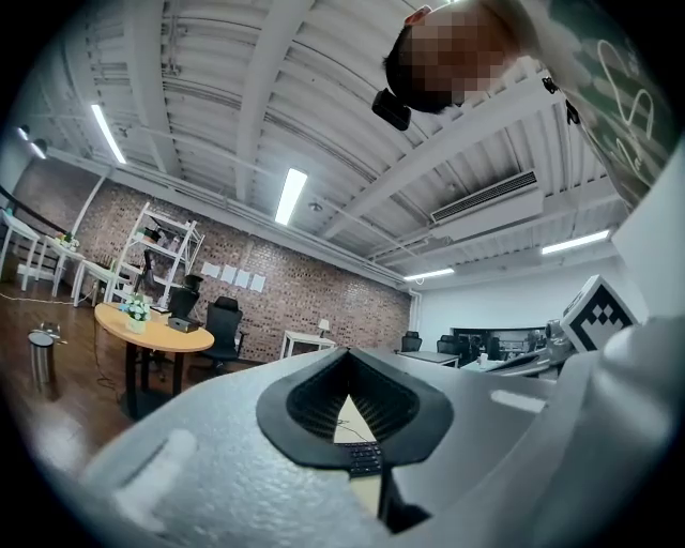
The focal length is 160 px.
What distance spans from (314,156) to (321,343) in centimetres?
277.4

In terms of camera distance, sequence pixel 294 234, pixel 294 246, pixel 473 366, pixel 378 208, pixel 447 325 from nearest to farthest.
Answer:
pixel 473 366 < pixel 378 208 < pixel 294 234 < pixel 294 246 < pixel 447 325

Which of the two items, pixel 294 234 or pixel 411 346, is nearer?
pixel 294 234

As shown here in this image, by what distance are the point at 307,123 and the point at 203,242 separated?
2542 millimetres

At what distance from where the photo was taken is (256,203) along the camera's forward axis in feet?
9.23

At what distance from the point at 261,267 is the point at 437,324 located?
4.50 m

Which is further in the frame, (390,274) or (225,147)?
(390,274)

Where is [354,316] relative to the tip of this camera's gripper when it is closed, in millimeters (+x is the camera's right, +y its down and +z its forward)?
(256, 1029, 3568)

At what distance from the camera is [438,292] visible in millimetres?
4181

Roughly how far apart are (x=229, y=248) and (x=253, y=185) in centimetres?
119.2

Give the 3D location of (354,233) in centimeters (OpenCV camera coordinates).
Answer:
(23.1, -74.1, 325.3)

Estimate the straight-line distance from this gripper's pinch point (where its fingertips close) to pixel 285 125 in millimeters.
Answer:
2188

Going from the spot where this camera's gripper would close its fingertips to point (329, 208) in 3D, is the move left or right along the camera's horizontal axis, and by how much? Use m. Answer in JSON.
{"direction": "left", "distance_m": 0.256}

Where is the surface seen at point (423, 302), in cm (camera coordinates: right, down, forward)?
(236.2, 96.2, 445.6)

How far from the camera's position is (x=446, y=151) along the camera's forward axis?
1.11 metres

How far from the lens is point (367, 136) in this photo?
1401 mm

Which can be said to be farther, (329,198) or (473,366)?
(329,198)

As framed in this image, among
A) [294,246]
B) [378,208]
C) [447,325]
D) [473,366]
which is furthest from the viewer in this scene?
[447,325]

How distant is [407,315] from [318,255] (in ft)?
10.69

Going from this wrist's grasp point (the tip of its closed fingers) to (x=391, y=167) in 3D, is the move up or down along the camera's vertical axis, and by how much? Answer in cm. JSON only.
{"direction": "up", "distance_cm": 127.8}

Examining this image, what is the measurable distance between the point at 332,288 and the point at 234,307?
1.98 meters

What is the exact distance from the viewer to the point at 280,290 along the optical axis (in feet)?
9.61

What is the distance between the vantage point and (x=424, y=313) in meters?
4.32

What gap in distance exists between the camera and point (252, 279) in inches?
105.66

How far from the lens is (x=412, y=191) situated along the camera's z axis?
197.1cm

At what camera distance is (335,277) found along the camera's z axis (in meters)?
3.61

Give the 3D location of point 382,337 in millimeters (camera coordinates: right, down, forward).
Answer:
(1030, 1788, 4010)
